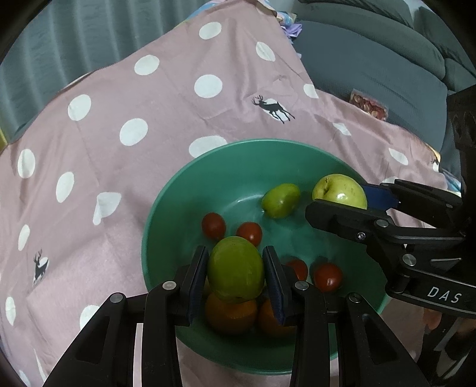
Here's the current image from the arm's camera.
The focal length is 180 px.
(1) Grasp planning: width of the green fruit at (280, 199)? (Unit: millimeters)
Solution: 48 mm
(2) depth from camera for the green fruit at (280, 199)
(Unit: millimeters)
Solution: 197 mm
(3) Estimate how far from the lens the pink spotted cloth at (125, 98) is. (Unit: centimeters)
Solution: 32.2 cm
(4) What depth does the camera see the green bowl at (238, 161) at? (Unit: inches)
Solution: 7.6 in
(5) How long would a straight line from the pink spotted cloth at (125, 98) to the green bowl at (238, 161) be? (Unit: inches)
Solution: 14.0 in
